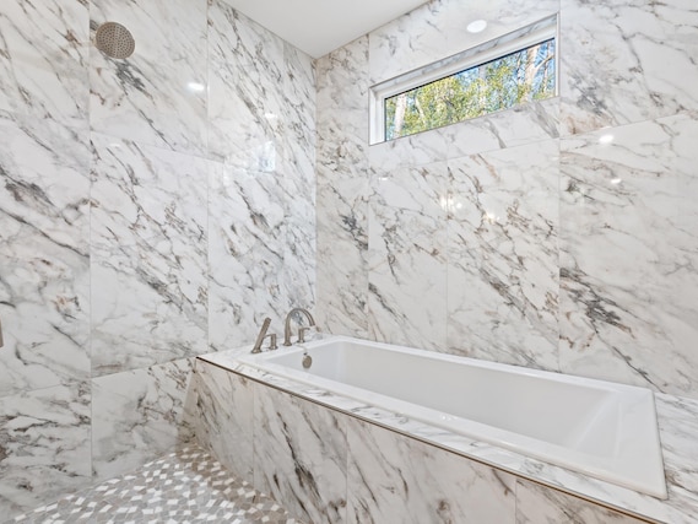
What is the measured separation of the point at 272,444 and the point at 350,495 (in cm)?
45

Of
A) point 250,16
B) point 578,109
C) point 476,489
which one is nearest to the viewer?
point 476,489

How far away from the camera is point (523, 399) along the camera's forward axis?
1.85 meters

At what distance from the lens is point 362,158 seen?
2619mm

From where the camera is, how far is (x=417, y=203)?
2.34 metres

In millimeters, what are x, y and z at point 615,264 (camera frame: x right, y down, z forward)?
(1189, 11, 1734)

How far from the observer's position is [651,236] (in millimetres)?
1661

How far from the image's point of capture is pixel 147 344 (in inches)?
79.6

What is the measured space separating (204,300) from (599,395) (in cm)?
203

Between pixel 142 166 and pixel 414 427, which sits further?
pixel 142 166

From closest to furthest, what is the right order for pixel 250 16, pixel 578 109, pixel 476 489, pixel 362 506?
1. pixel 476 489
2. pixel 362 506
3. pixel 578 109
4. pixel 250 16

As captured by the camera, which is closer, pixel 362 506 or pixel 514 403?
pixel 362 506

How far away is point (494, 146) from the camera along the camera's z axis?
2.05 meters

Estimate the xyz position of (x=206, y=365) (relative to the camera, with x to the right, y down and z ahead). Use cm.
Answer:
(-78, 56, 212)

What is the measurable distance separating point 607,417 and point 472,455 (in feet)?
2.49

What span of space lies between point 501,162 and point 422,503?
161 centimetres

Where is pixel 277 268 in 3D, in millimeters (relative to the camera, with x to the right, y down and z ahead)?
(-484, 42, 2649)

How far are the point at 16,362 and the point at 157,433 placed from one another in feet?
2.46

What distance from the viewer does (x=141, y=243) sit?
6.56 feet

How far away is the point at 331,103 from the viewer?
111 inches

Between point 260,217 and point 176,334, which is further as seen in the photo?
point 260,217

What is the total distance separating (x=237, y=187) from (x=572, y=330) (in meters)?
2.01

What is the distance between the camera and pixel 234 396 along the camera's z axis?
6.36ft
